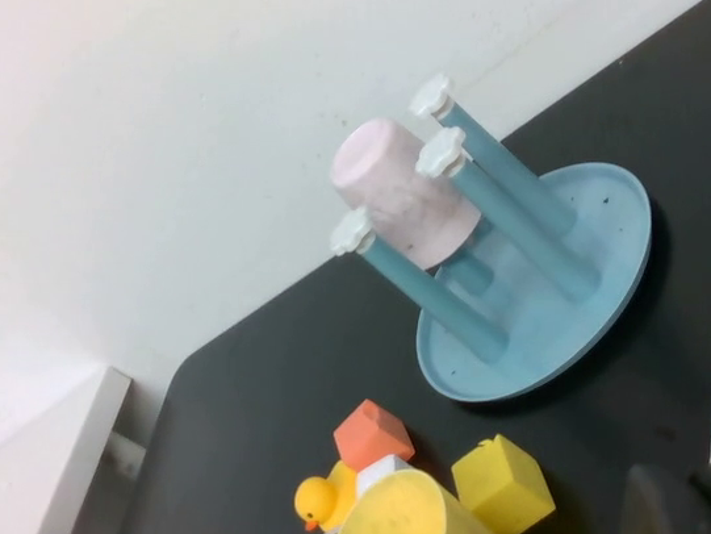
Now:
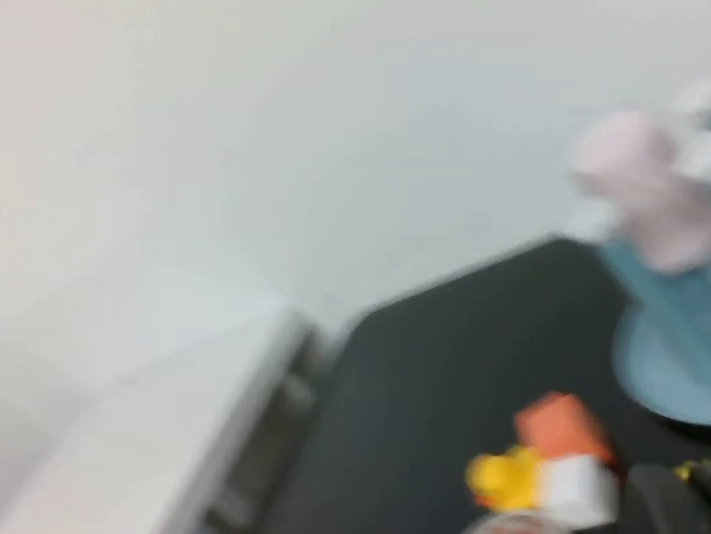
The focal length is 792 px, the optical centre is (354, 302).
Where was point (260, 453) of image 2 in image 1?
[96, 527]
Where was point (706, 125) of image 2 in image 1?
[436, 122]
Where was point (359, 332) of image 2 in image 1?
[179, 378]
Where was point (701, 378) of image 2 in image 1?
[484, 358]
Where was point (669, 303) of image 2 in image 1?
[438, 294]
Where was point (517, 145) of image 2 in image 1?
[292, 165]
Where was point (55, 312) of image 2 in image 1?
out of view
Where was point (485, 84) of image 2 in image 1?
[247, 111]
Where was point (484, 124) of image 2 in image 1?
[255, 149]
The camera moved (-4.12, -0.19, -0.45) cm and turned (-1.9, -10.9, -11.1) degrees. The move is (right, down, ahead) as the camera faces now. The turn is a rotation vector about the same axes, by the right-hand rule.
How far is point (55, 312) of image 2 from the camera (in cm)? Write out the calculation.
Same point in image 1: out of view, so can't triangulate
Estimated depth ~ 130.7 cm
